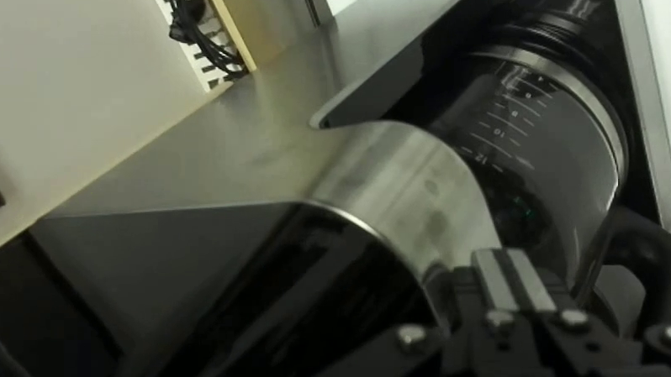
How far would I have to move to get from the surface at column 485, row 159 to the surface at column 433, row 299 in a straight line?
It's about 12.0 centimetres.
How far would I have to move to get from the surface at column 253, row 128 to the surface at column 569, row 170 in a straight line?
It's about 14.3 centimetres.
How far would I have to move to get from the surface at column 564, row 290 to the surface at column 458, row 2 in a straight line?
It's about 20.2 centimetres.
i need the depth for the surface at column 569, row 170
The surface at column 569, row 170 sits about 27.6 centimetres away.
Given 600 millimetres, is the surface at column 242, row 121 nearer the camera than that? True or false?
true
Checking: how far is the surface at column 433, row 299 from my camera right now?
Estimated at 15.2 centimetres.
